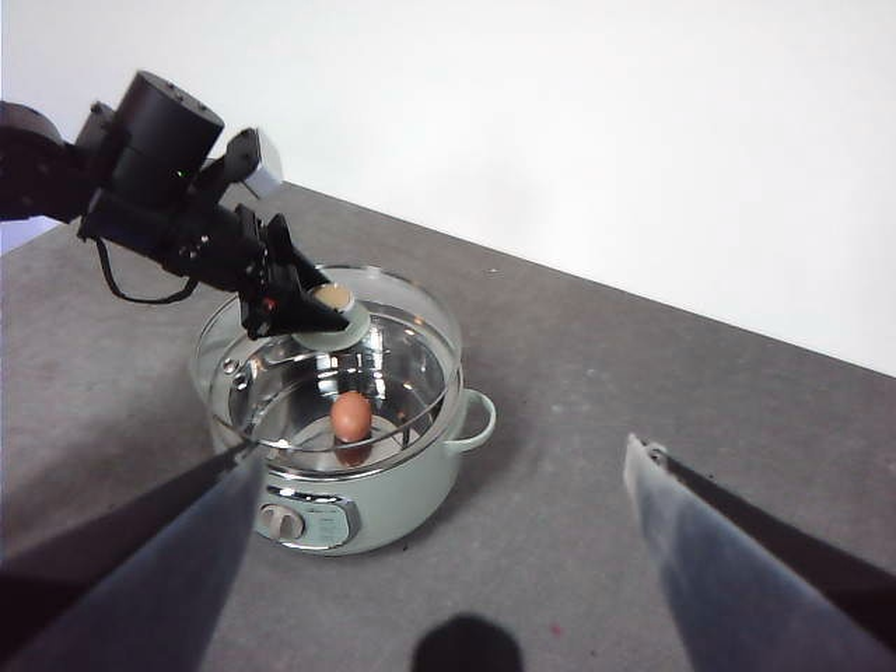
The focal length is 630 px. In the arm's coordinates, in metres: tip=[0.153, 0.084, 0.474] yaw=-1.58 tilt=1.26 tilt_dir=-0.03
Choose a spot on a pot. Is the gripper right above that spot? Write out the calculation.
Pot: at (345, 485)
Spot straight below the gripper: below the picture
Gap right in the picture ≈ -0.065 m
Gap up in the picture ≈ 0.236 m
Picture right, in the arm's axes = (cos(yaw), sin(yaw)) = (cos(-1.58), sin(-1.58)) = (-0.009, -1.000)
Picture up, in the arm's axes = (-sin(yaw), cos(yaw)) = (1.000, -0.009)
Move = gap right · picture right + gap up · picture up = -0.065 · (-0.009, -1.000) + 0.236 · (1.000, -0.009) = (0.237, 0.063) m
Goal = tip + move = (0.153, 0.084) + (0.237, 0.063) = (0.390, 0.147) m
Distance to move = √(0.237² + 0.063²) = 0.245 m
Lined up (within 0.02 m)? 0.245 ≥ 0.02, so no
